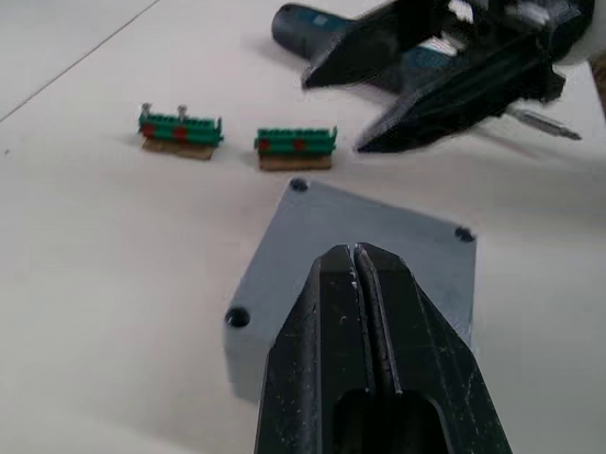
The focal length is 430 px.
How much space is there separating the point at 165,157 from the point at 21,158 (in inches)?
3.08

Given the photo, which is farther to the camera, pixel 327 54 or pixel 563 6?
pixel 327 54

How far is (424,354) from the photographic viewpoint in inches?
2.41

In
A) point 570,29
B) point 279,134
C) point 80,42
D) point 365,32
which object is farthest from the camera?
point 80,42

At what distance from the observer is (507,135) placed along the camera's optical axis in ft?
0.983

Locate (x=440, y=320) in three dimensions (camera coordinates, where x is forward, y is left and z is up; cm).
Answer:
(6.9, -2.2, -1.5)

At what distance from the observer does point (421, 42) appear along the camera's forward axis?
8.21 inches

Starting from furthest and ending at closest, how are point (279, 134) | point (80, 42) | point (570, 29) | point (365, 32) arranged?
point (80, 42) → point (279, 134) → point (365, 32) → point (570, 29)

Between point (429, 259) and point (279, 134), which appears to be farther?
point (279, 134)

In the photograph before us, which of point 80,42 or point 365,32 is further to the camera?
point 80,42

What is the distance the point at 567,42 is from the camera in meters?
0.149

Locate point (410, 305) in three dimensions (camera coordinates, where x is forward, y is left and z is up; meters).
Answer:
(0.069, -0.017, -0.013)

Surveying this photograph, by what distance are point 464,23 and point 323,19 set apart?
147 millimetres

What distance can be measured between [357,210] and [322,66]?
0.257 ft

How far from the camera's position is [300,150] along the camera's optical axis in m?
0.254

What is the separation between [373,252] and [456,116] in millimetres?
93

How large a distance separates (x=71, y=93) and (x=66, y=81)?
16mm

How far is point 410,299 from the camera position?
70 millimetres

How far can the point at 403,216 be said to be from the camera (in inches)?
6.48

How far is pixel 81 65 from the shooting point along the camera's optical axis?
0.304 m

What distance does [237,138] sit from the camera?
10.63 inches

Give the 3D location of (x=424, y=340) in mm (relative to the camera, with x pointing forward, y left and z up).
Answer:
(63, -18, -17)
